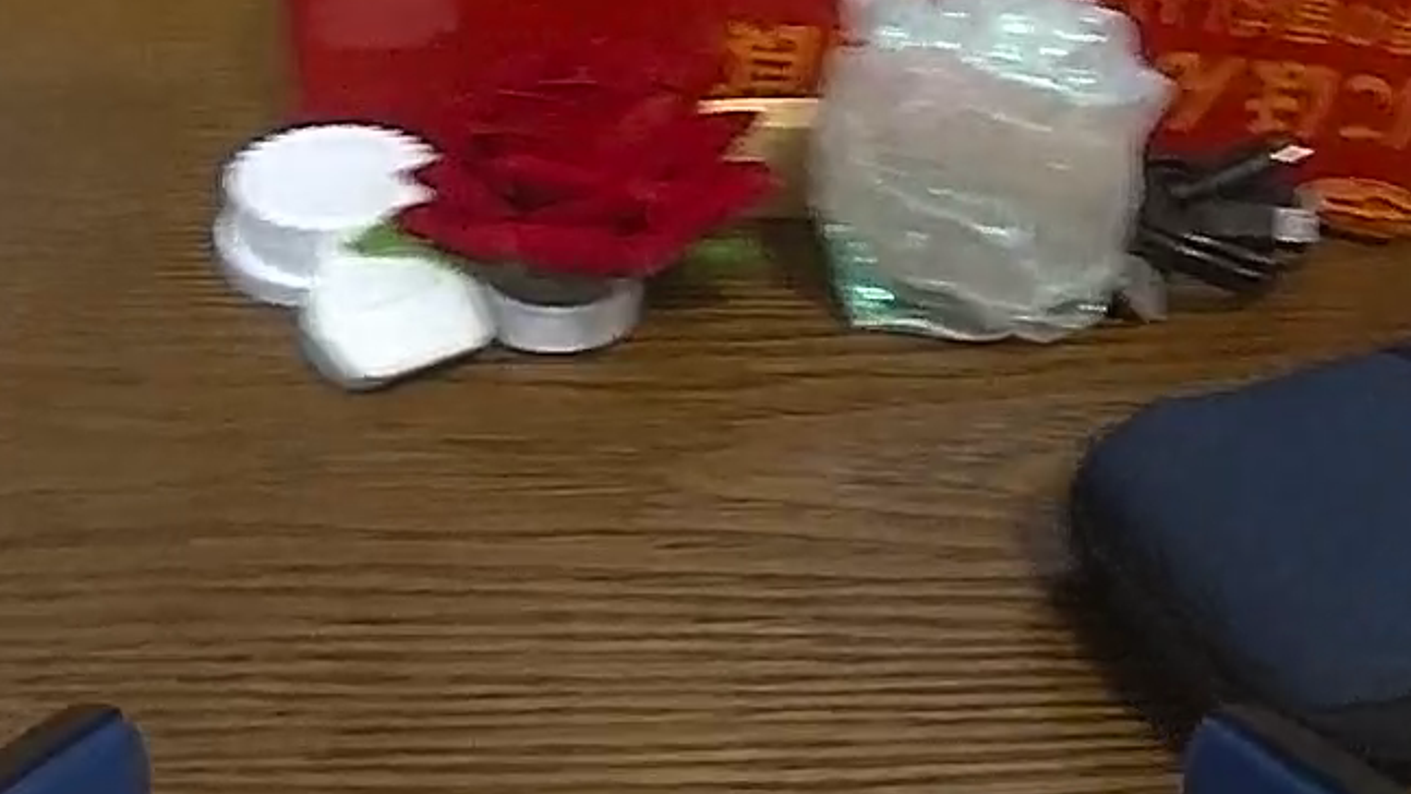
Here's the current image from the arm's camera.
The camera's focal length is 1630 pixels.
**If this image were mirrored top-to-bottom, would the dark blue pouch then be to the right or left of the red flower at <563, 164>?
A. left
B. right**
B

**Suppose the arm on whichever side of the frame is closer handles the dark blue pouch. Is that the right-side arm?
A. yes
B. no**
A

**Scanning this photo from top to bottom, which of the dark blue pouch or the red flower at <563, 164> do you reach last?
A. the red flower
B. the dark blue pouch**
B

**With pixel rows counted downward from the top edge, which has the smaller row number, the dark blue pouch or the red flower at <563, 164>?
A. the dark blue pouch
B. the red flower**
B

